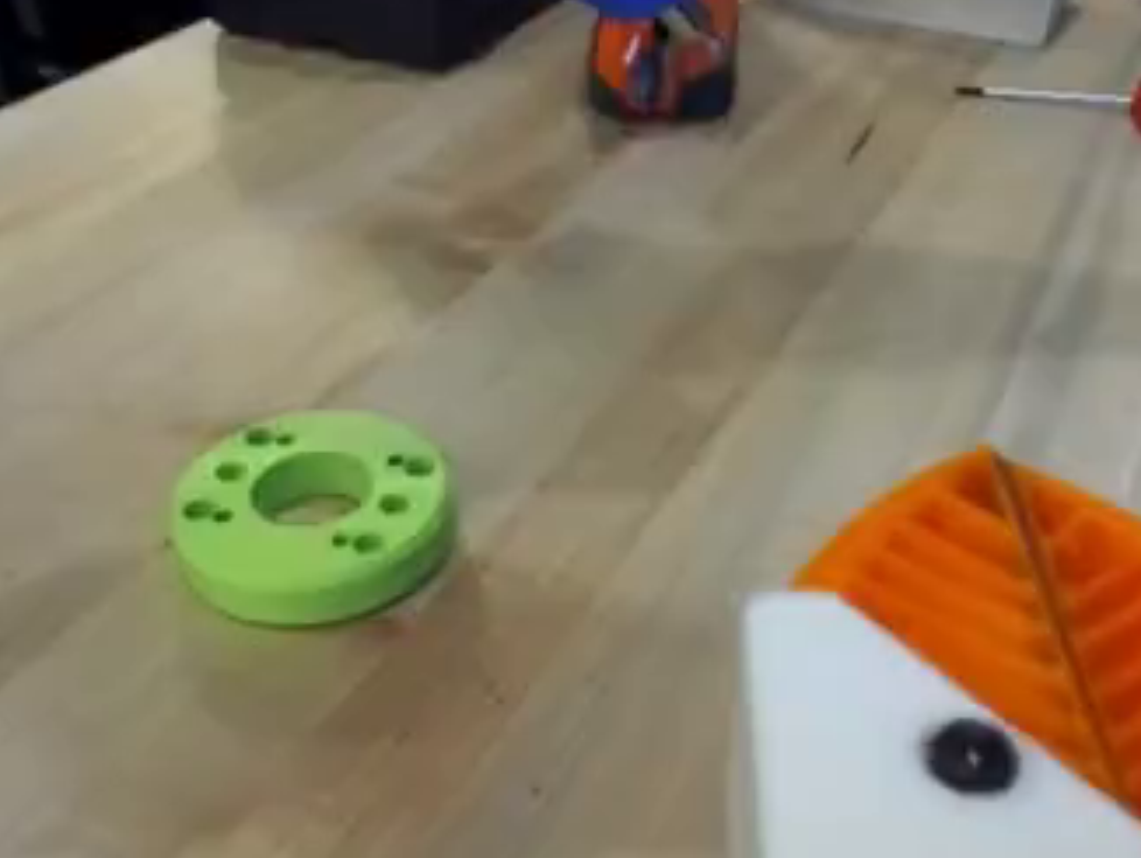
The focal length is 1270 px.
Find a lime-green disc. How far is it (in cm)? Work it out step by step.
Pixel: (281, 572)
Edges: (169, 520), (453, 520)
Size in pixels = 453 - 169 = 284 px
Actual size: about 8.7 cm
Depth = focal length * actual size / size in pixels = 1270 * 8.7 / 284 = 38.9 cm
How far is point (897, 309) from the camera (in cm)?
54.8
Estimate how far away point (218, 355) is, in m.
0.501
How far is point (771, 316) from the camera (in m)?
0.541
